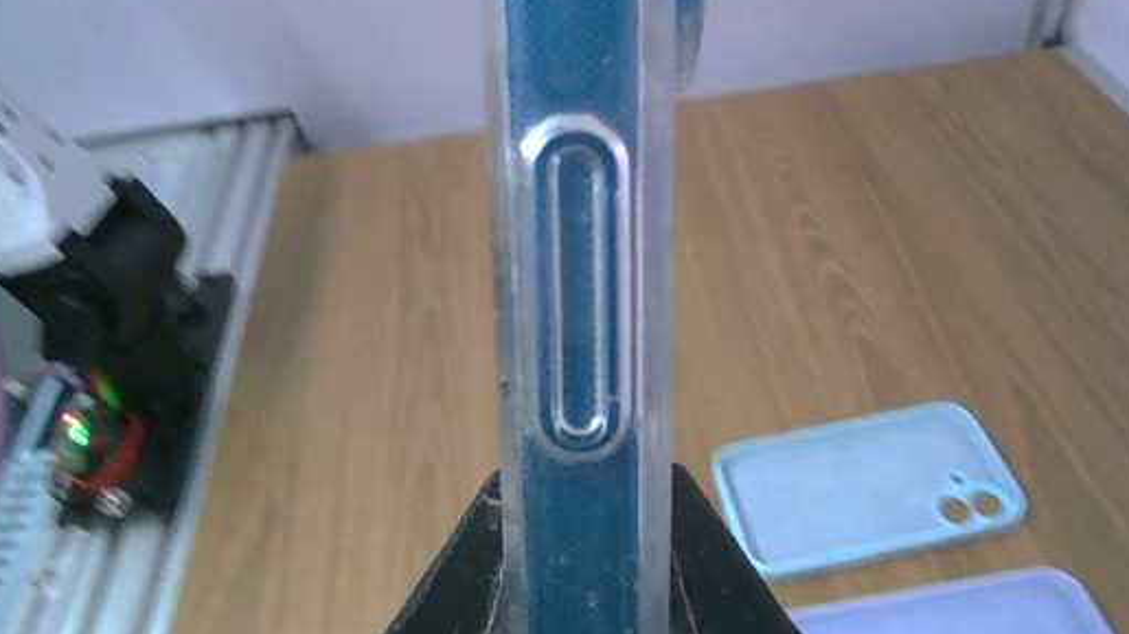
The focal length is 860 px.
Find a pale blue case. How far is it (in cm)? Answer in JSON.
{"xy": [875, 485], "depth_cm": 46.1}
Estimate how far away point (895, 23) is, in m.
0.805
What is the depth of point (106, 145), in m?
0.795
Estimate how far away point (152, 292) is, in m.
0.490
